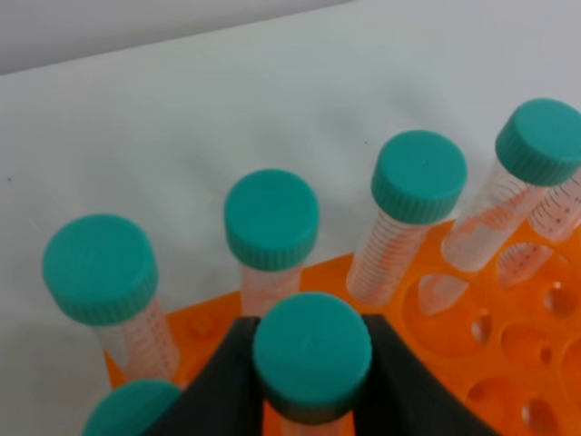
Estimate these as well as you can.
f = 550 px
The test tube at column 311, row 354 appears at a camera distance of 90 mm.
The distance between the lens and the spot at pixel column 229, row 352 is 93 mm.
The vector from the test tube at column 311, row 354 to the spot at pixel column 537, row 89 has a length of 276 mm.
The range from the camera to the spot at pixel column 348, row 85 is 315 mm.
